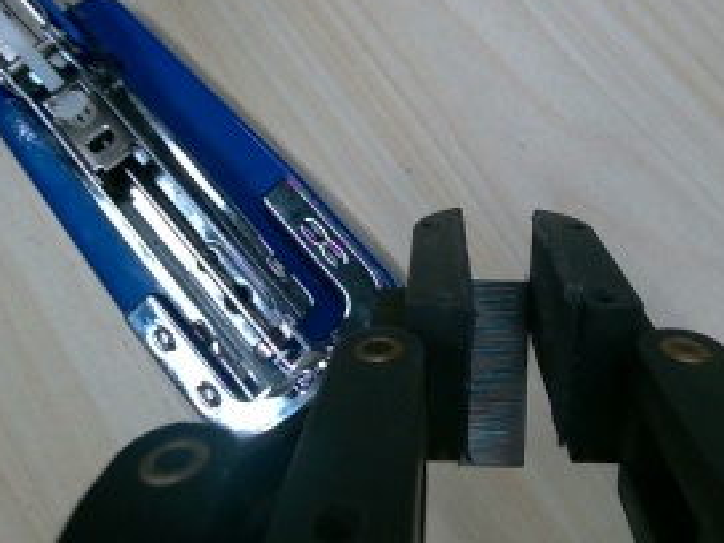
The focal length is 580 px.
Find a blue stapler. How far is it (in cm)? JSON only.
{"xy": [240, 278], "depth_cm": 14.0}
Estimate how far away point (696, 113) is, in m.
0.16
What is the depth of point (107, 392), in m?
0.15
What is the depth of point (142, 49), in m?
0.16
